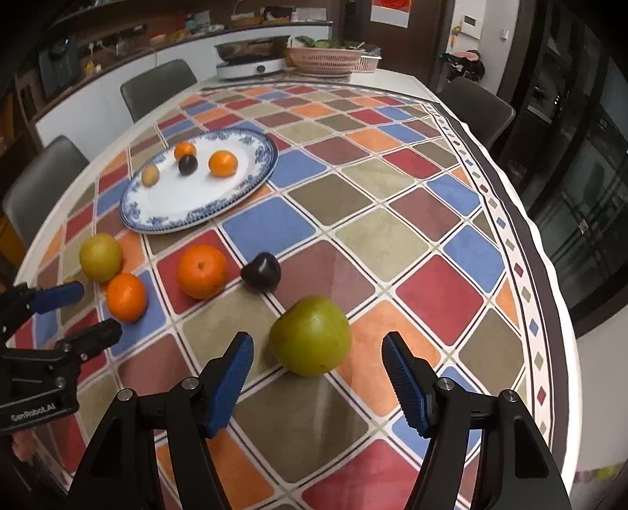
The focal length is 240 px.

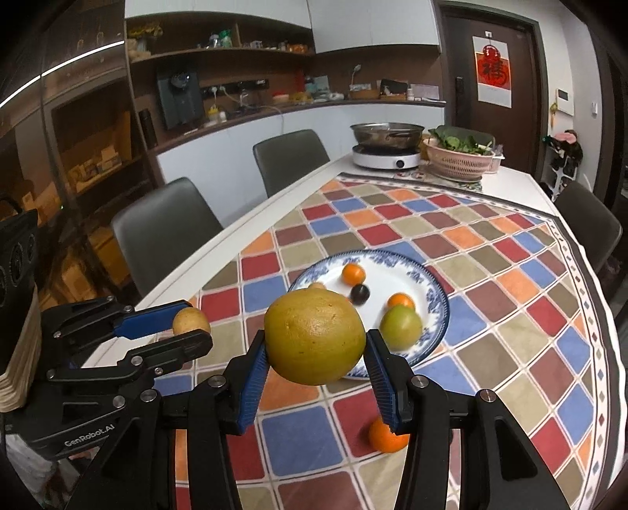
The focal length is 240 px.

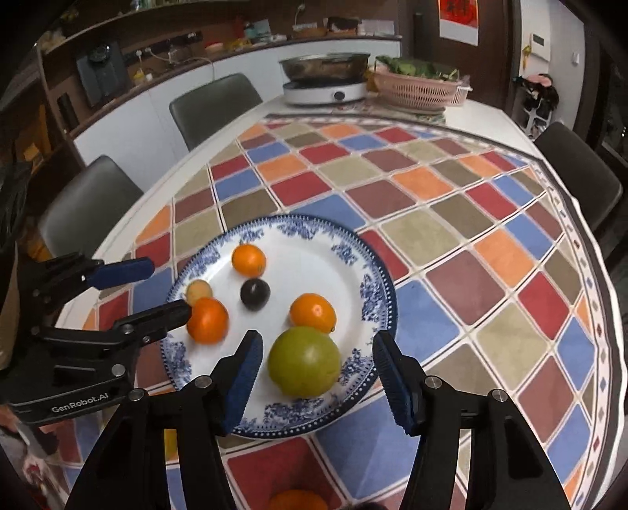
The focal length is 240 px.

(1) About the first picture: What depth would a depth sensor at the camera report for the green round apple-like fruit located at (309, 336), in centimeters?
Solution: 12.3 cm
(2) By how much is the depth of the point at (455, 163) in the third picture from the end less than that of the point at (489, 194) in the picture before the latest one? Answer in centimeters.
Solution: 24.1 cm
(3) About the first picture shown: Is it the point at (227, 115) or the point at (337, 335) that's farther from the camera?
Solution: The point at (227, 115)
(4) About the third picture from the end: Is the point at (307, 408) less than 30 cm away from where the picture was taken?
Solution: Yes
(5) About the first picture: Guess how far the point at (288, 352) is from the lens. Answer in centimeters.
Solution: 12.5 cm
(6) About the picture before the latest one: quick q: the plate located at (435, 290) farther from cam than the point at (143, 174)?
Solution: No
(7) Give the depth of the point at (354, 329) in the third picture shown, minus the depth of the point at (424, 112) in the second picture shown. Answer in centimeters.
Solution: -122.5 cm
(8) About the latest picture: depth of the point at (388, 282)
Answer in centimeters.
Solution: 19.8 cm
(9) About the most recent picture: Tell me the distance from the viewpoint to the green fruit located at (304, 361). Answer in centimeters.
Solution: 13.6 cm
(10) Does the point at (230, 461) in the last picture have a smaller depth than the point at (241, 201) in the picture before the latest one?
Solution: Yes
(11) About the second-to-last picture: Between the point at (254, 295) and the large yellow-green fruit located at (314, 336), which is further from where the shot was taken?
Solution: The point at (254, 295)
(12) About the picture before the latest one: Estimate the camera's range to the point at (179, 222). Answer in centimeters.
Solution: 75.9 cm
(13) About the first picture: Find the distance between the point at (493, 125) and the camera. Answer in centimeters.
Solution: 40.3 cm
